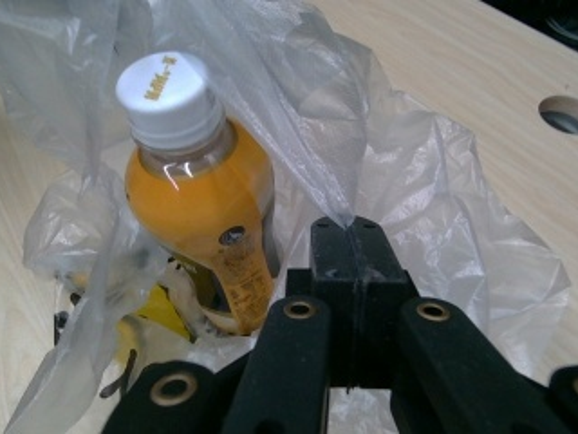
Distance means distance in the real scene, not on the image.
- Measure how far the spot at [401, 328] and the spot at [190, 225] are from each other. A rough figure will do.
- 9 cm
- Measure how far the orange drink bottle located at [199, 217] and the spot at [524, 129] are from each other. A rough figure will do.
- 31 cm
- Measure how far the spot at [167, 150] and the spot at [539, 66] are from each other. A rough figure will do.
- 39 cm
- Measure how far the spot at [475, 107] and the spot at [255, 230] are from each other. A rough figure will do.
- 28 cm
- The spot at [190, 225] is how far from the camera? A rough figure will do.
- 14 cm
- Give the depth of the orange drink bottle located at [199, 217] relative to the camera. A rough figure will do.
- 14 cm
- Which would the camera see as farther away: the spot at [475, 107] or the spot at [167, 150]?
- the spot at [475, 107]
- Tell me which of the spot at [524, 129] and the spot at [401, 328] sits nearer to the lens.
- the spot at [401, 328]
